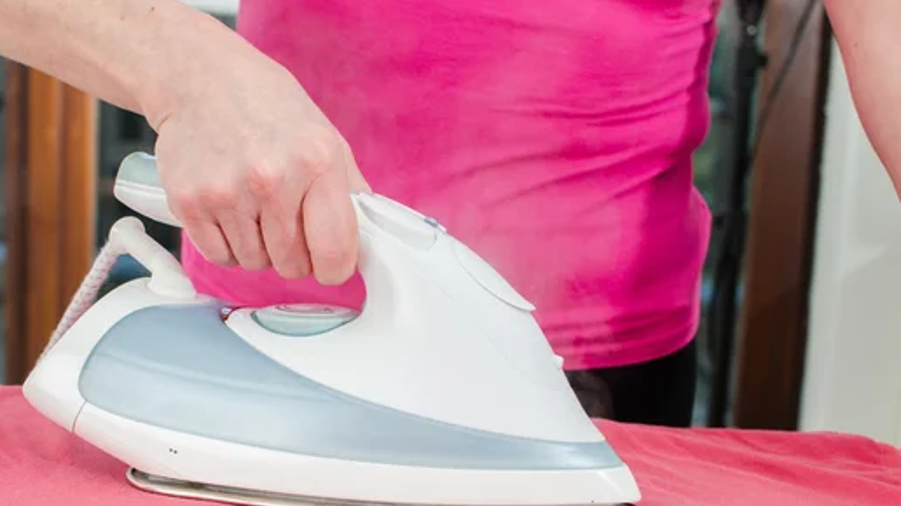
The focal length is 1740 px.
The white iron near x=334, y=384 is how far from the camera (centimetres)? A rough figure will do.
78 cm
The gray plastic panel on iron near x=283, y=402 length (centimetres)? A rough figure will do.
24 cm
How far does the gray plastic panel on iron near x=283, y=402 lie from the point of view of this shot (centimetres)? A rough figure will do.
77 cm
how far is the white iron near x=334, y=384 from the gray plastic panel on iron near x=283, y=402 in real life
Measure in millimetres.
24 mm
